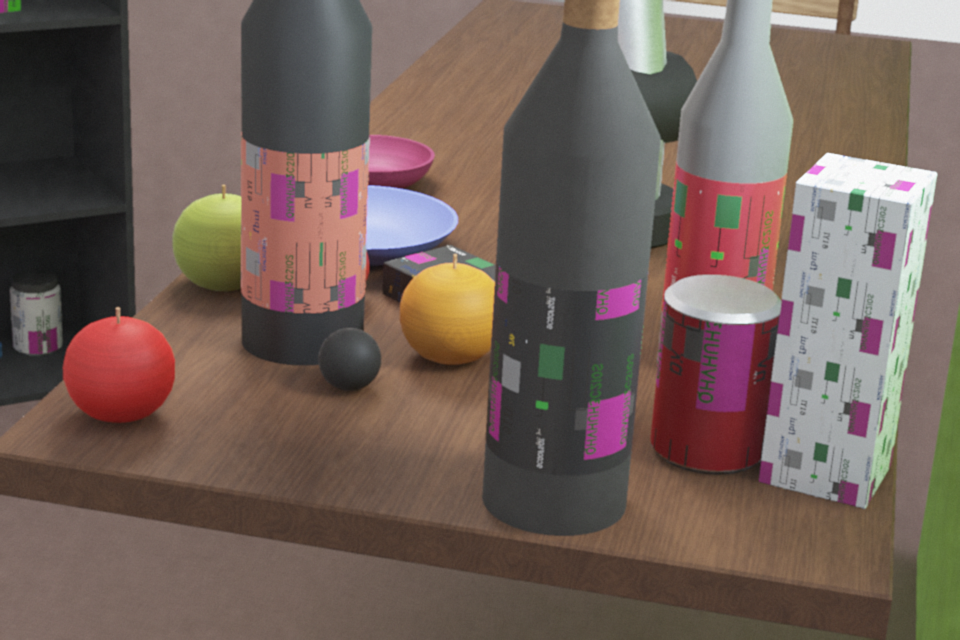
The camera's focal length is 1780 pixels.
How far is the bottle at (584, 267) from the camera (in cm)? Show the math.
True size ~ 8.6 cm
Endpoints: (496, 262), (648, 271)
Size in the image = sqrt((648 - 496)**2 + (271 - 262)**2) = 152 px
Depth = focal length * true size / size in the image = 1780 * 8.6 / 152 = 100.7 cm
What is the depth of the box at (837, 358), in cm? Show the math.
True size ~ 20.9 cm
Endpoints: (816, 496), (869, 161)
Size in the image = sqrt((869 - 816)**2 + (496 - 161)**2) = 339 px
Depth = focal length * true size / size in the image = 1780 * 20.9 / 339 = 109.7 cm
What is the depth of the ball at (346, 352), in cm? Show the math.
True size ~ 4.2 cm
Endpoints: (336, 331), (363, 387)
Size in the image = sqrt((363 - 336)**2 + (387 - 331)**2) = 62 px
Depth = focal length * true size / size in the image = 1780 * 4.2 / 62 = 120.6 cm
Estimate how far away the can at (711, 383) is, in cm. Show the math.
True size ~ 12.7 cm
Endpoints: (701, 473), (725, 276)
Size in the image = sqrt((725 - 701)**2 + (473 - 276)**2) = 198 px
Depth = focal length * true size / size in the image = 1780 * 12.7 / 198 = 114.2 cm
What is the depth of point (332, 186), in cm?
120.4
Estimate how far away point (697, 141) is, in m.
1.20
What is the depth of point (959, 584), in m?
1.83
